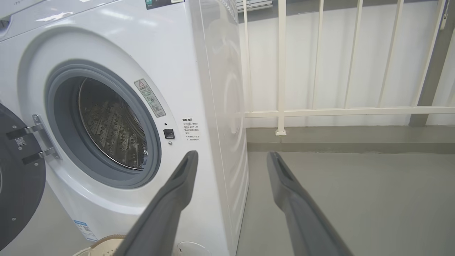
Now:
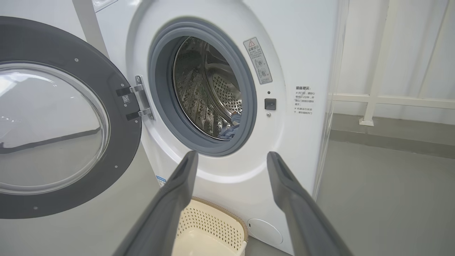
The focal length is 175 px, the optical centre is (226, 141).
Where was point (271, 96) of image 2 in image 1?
[168, 127]
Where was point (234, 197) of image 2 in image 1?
hidden
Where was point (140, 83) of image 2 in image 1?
[38, 122]
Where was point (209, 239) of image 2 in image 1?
out of view
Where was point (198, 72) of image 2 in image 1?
[116, 102]
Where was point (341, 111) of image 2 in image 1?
[262, 125]
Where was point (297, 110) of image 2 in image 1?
[189, 138]
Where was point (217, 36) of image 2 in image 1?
[109, 77]
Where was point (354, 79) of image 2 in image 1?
[266, 99]
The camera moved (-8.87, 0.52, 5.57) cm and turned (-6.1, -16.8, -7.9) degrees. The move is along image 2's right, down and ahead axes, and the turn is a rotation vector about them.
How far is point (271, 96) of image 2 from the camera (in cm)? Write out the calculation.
In image 1: (168, 127)
Lens distortion: small
Without the rotation = (168, 127) rotated by (6.1, 16.8, 7.9) degrees = (224, 105)
Parallax in x = 224 − 271 = -47 px
Pixels from centre = 224 − 226 = -2 px
Depth = (focal length × move right − pixels from centre × move ahead) / parallax = (175 × (-8.87) − (-2) × 5.57) / (-47) = (-1552.25 − (-11.14)) / (-47) = -1541.11 / (-47) = 32.8 cm
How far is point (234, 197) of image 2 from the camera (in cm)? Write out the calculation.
In image 1: hidden, so can't triangulate
Depth ≈ 50.3 cm
